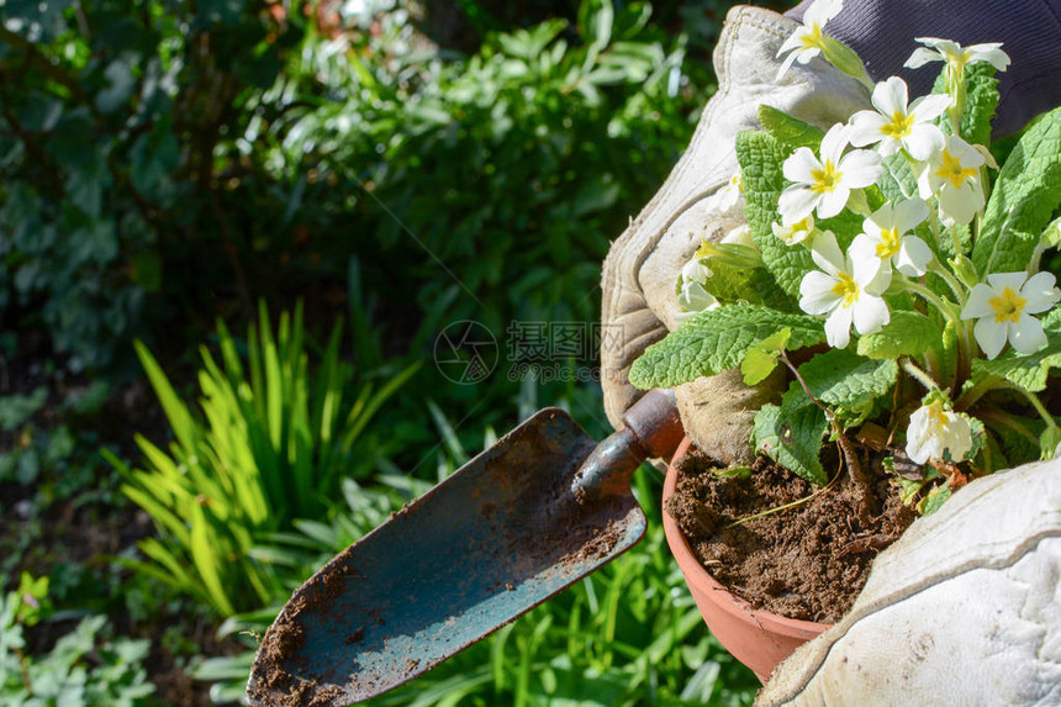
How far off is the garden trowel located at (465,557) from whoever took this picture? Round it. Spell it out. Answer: twenty-one inches
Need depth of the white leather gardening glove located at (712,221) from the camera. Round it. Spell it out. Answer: twenty inches
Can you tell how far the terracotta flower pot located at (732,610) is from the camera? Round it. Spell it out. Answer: eighteen inches
